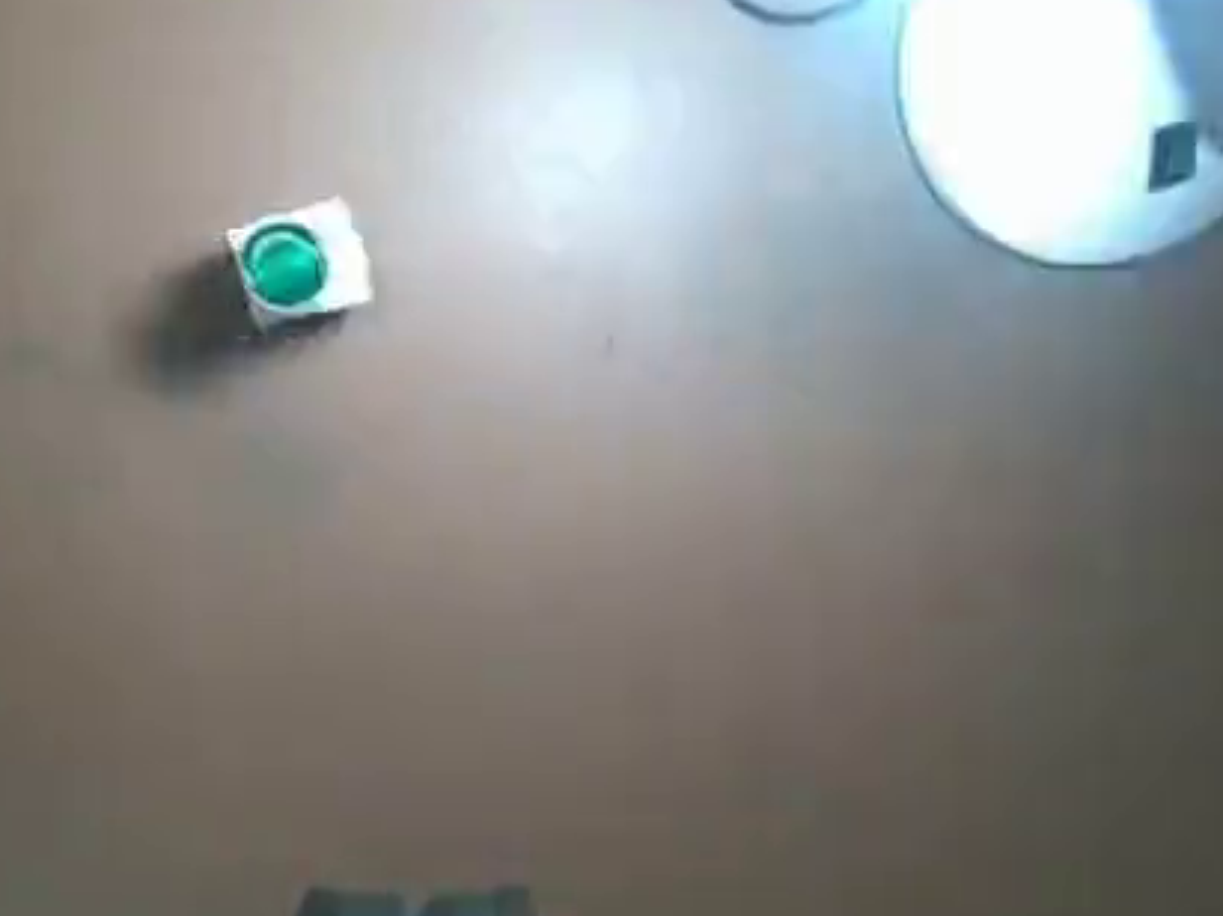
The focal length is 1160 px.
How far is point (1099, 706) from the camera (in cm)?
45.2
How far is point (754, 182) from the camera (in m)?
0.393
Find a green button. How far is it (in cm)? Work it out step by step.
Position in the image: (287, 269)
Edges: (265, 227), (302, 302)
Span in pixels = sqrt((302 - 265)^2 + (302 - 227)^2) = 84 px
Physical span ≈ 2.3 cm
Distance = focal length * physical span / span in pixels = 1160 * 2.3 / 84 = 31.8 cm
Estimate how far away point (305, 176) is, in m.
0.385
